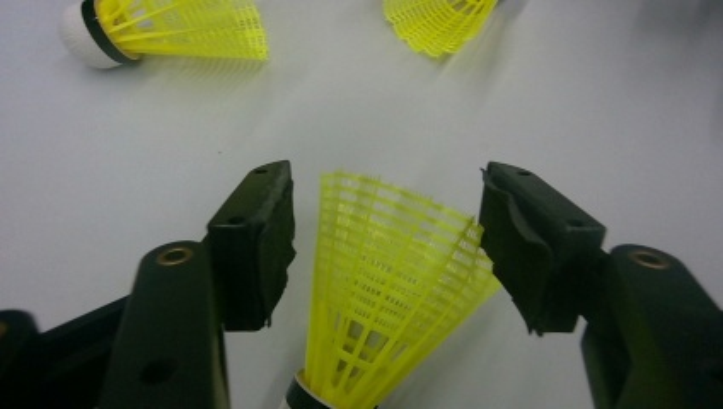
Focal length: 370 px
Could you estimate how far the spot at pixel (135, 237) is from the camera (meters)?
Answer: 0.138 m
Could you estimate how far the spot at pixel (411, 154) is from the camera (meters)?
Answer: 0.162 m
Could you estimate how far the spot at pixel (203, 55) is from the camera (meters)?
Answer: 0.169 m
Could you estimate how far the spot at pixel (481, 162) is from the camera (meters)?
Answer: 0.163 m
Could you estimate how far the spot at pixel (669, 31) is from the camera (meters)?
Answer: 0.210 m
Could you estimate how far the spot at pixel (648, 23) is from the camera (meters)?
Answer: 0.213 m
